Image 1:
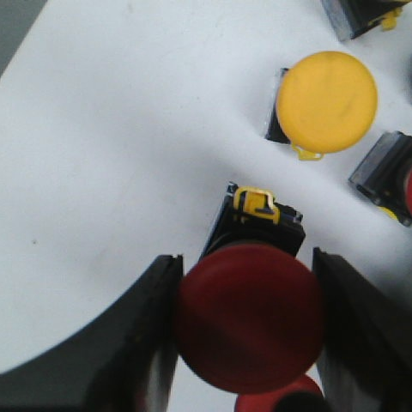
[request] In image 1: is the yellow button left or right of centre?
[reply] Right
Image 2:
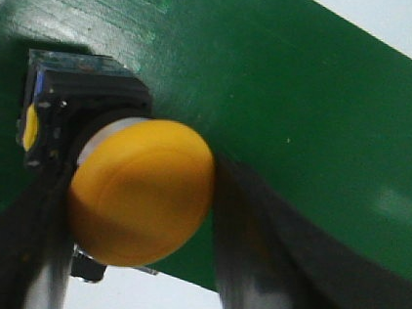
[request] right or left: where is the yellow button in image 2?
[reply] Left
